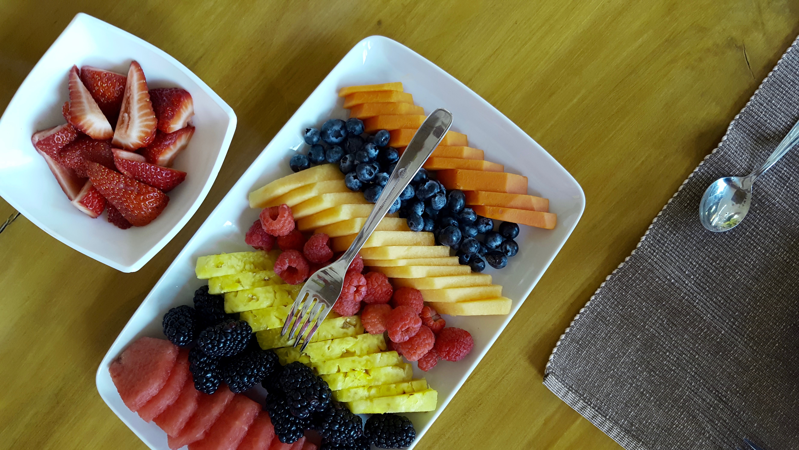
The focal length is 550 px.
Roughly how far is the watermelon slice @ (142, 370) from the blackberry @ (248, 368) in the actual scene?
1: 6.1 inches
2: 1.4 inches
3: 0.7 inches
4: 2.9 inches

4

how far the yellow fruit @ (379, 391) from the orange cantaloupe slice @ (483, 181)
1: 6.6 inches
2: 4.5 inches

1

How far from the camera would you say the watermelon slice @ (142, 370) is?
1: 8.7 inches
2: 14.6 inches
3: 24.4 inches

2

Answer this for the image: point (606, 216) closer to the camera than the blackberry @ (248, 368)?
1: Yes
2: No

2

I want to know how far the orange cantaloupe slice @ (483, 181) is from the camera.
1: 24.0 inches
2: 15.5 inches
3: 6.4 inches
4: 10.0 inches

2

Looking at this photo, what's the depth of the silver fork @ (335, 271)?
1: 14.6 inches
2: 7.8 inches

1

